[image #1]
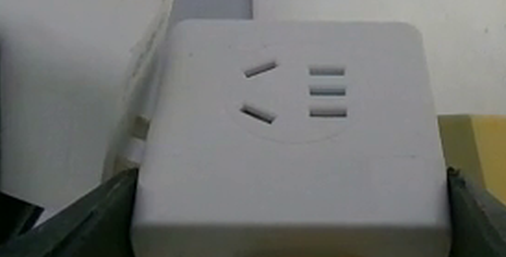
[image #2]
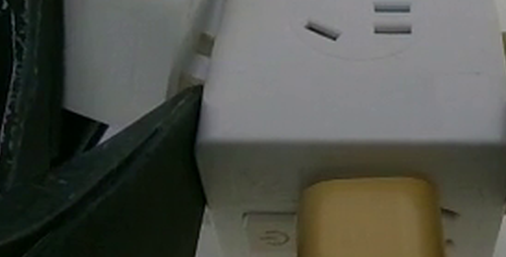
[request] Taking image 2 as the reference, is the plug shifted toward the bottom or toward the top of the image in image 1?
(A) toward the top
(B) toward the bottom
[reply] B
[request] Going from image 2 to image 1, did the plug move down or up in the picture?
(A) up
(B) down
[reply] B
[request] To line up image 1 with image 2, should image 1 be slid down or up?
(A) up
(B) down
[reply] A
